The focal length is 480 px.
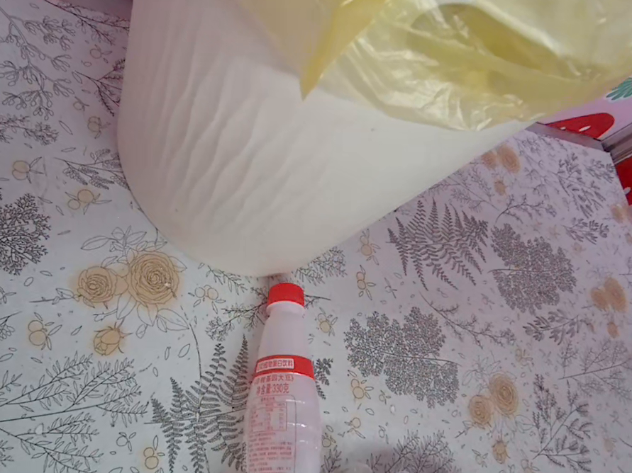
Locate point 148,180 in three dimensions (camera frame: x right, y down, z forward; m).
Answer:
(-0.123, -0.036, 0.337)

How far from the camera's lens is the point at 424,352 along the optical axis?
0.465 metres

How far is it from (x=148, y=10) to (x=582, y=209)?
0.655 m

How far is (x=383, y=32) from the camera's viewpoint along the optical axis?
6.49 inches

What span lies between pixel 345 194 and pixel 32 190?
232 mm

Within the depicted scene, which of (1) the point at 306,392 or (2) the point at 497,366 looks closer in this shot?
(1) the point at 306,392

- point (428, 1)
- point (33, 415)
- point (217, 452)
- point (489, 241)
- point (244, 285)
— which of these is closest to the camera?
point (428, 1)

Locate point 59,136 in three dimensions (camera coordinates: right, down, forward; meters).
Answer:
(-0.202, -0.072, 0.360)

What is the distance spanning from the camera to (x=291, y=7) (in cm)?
17.1

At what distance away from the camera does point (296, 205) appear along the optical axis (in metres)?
0.284

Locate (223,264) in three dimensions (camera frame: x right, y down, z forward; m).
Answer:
(-0.077, 0.023, 0.377)

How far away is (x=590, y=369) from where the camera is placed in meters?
0.584

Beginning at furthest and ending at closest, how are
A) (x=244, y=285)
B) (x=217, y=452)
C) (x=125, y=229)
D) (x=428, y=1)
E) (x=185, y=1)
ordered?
1. (x=244, y=285)
2. (x=125, y=229)
3. (x=217, y=452)
4. (x=185, y=1)
5. (x=428, y=1)

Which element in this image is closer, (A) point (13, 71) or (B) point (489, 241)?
(A) point (13, 71)

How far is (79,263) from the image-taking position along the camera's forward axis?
0.330 m

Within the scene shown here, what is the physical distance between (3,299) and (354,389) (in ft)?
0.915

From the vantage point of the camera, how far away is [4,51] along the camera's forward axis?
0.363m

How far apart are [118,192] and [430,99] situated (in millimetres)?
271

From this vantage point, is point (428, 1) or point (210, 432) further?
point (210, 432)

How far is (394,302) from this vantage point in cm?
47.0

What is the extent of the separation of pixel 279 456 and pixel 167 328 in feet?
0.398

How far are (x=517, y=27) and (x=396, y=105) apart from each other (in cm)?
4.4

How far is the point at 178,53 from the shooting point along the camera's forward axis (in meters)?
0.241
